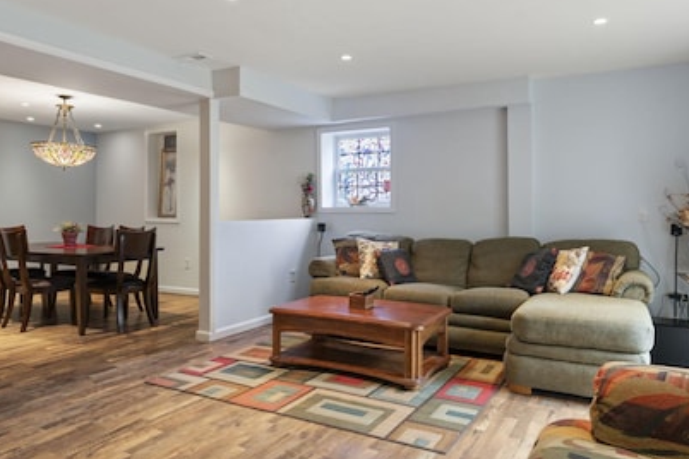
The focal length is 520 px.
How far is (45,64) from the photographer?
3606 mm

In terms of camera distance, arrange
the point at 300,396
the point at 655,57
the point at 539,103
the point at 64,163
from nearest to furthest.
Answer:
the point at 300,396
the point at 655,57
the point at 539,103
the point at 64,163

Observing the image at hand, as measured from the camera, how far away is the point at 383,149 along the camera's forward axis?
591cm

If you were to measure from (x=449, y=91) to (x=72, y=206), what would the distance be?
19.7ft

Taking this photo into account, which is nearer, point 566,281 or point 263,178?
point 566,281

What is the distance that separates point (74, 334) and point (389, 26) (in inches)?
159

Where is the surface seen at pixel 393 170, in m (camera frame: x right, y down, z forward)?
(0.55, -0.67, 5.71)

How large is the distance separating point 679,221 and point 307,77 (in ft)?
11.5

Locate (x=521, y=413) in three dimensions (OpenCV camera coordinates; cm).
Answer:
(105, 108, 307)

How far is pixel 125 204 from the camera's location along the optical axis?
7.99m

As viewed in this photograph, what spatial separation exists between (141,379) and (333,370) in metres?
1.34

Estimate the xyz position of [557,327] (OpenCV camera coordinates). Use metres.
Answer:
(1.37, 0.63, 3.29)

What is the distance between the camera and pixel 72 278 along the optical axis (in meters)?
5.56

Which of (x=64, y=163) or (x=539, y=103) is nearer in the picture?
(x=539, y=103)

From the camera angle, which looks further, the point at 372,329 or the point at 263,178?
the point at 263,178

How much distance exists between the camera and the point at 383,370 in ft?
11.9

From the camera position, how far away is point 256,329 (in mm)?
5177

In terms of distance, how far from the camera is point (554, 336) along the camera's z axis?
3292 millimetres

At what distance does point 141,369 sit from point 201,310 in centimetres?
101

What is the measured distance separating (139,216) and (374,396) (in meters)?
5.73

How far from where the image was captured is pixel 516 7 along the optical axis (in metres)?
3.08

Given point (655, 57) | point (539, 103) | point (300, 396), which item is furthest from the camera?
point (539, 103)

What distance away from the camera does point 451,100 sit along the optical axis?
5.13 m
